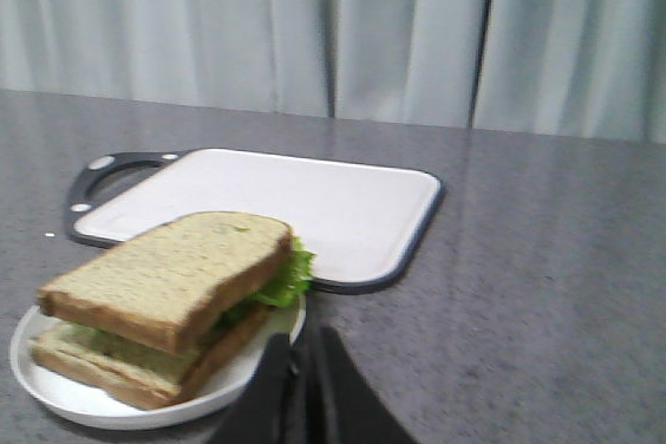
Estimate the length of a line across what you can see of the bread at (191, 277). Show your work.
True span ≈ 13.8 cm
Edges: (93, 327), (289, 228)
Span in the image = sqrt((289 - 93)^2 + (327 - 228)^2) = 220 px
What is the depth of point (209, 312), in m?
0.317
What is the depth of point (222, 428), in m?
0.079
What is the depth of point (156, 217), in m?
0.554
